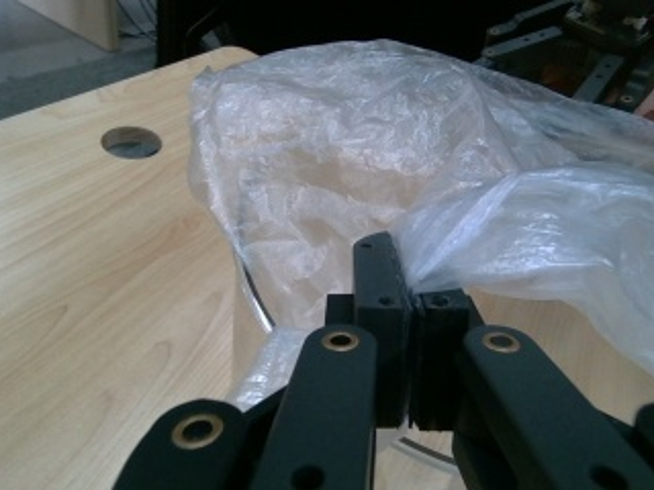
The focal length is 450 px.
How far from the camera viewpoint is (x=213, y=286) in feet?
1.032

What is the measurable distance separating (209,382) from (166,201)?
0.162 m

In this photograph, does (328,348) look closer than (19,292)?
Yes

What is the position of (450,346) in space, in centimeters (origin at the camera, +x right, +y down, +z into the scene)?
(2.3, 1.9, 8.0)

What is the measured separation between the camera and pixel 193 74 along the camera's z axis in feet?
1.674

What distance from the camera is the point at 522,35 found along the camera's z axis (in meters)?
0.261

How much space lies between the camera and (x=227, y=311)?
30.3 cm

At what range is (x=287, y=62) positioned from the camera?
0.667 ft

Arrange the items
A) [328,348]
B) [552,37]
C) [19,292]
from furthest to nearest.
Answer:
[19,292] → [552,37] → [328,348]

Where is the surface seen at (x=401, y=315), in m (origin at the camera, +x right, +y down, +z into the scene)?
(0.013, 0.013, 0.079)

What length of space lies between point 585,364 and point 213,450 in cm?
37.1

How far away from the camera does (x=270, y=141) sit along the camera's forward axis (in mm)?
177

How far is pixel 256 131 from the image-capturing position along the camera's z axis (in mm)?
179

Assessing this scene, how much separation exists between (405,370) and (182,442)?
43 millimetres

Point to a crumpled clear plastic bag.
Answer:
(330, 133)

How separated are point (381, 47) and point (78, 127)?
0.303m

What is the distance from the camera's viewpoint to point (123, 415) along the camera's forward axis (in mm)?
243

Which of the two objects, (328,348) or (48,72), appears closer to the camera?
(328,348)
